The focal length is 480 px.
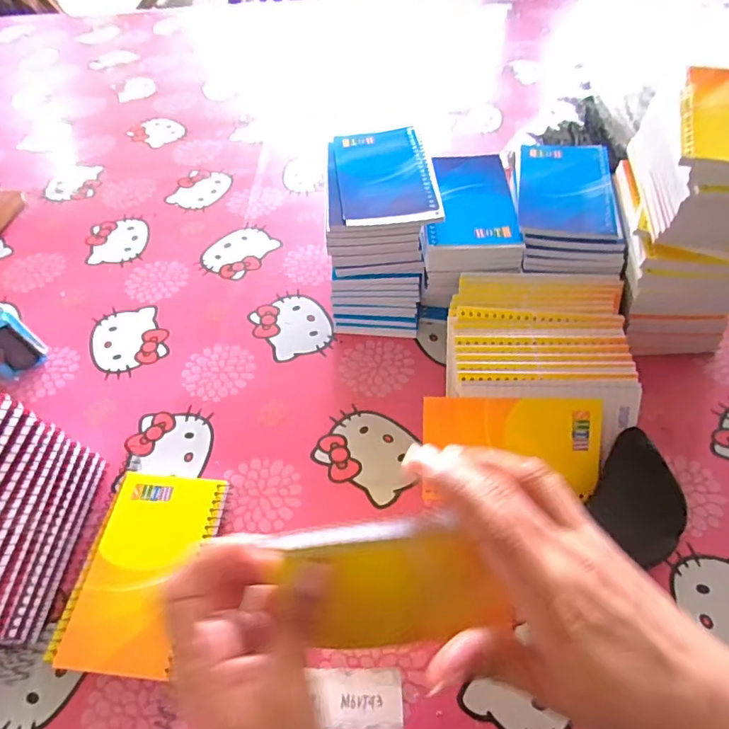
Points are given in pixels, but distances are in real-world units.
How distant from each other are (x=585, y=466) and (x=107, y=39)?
1.101m

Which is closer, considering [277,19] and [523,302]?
[523,302]

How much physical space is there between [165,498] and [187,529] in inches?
1.28

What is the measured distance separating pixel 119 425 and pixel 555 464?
36.2 centimetres

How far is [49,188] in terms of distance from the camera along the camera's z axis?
2.065ft

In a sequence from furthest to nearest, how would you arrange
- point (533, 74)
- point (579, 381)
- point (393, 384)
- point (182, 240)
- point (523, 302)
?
point (533, 74) > point (182, 240) > point (393, 384) > point (523, 302) > point (579, 381)

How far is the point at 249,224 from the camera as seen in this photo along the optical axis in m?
0.568

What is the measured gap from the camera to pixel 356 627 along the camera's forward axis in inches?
9.12

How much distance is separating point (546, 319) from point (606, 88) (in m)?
0.305

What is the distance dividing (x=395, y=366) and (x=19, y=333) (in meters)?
0.339

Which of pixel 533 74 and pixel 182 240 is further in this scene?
pixel 533 74

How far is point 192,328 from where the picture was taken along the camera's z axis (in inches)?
18.90

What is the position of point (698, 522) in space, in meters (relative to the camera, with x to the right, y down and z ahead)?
(0.242, 0.115, 0.347)

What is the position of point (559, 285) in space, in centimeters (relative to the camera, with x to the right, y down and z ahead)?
(16.4, -6.6, 40.2)

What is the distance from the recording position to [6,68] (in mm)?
863

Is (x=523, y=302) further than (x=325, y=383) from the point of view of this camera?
No

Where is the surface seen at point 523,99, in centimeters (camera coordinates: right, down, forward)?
(23.2, -38.7, 70.0)

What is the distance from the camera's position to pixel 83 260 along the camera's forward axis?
549 mm

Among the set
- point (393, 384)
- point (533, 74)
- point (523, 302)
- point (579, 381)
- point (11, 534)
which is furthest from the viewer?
point (533, 74)

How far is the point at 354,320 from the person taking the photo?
0.469 m

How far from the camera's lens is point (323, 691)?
301 mm

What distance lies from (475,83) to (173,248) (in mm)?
537

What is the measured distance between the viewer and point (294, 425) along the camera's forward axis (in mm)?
413
